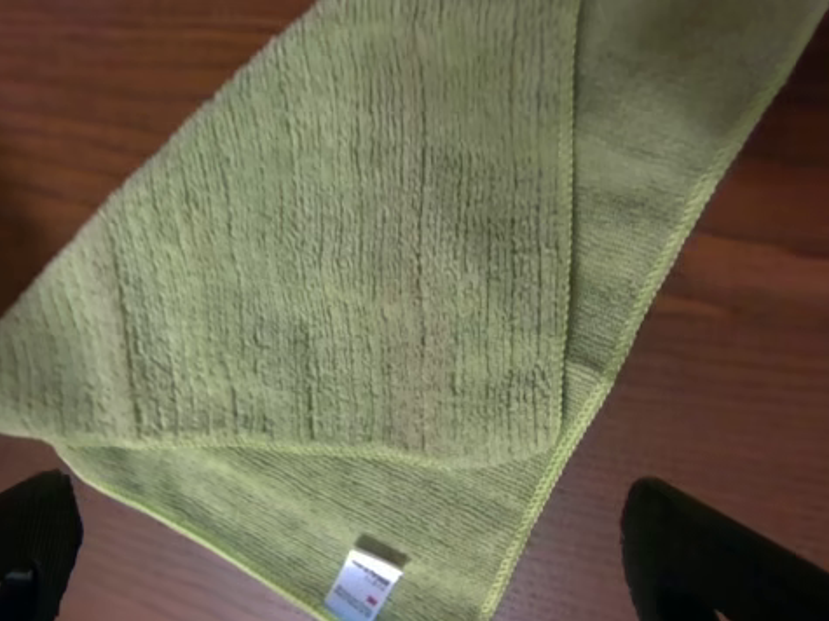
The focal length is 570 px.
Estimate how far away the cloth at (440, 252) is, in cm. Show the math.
Actual size: about 17.9 cm
Endpoints: (194, 117), (625, 354)
Size in pixels = sqrt((625 - 194)^2 + (354 - 117)^2) = 492 px
Distance from the camera = focal length * actual size / size in pixels = 570 * 17.9 / 492 = 20.7 cm
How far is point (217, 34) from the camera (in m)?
0.22
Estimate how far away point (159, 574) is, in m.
0.27
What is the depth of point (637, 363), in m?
0.19
